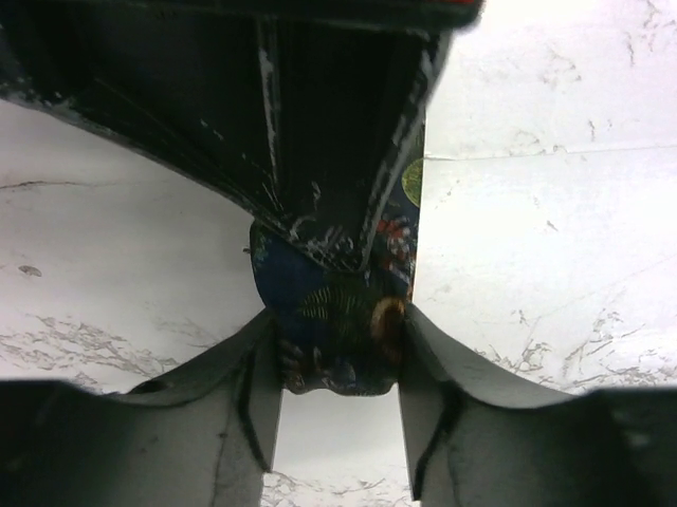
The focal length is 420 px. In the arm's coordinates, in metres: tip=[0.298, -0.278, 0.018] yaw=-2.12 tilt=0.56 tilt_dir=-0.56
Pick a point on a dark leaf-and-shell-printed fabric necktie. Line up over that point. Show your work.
Dark leaf-and-shell-printed fabric necktie: pixel (340, 319)
Going straight down, the gripper lands at: (340, 307)
Gap right in the image ≈ 0.001 m
Gap up in the image ≈ 0.010 m (measured in the arm's xy plane; from this camera angle, the point appears below the landing spot)
Image right, in the arm's axes = (cos(yaw), sin(yaw)) = (cos(-2.12), sin(-2.12)) = (-0.522, -0.853)
Image up, in the arm's axes = (-sin(yaw), cos(yaw)) = (0.853, -0.522)
Move = gap right × image right + gap up × image up = 0.001 × (-0.522, -0.853) + 0.010 × (0.853, -0.522) = (0.008, -0.006) m
New position = tip + move = (0.298, -0.278) + (0.008, -0.006) = (0.306, -0.284) m
Distance to move = √(0.008² + (-0.006)²) = 0.010 m
Lined up before the move (within 0.02 m)? 0.010 < 0.02, so yes
